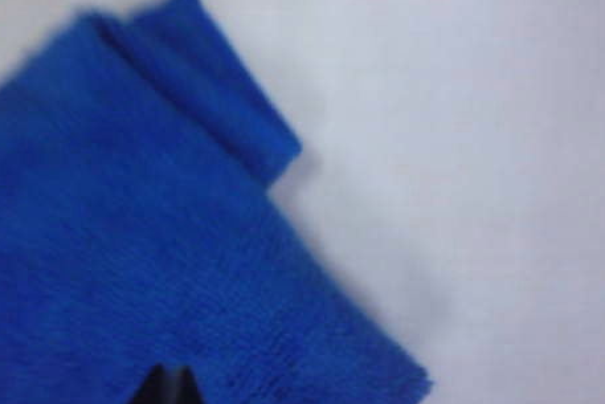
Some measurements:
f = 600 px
forward distance from the jaw tips along the approach axis to the rag at 60,252:
0.052 meters
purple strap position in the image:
Purple strap not visible
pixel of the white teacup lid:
White teacup lid not visible
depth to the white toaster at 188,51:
Not visible
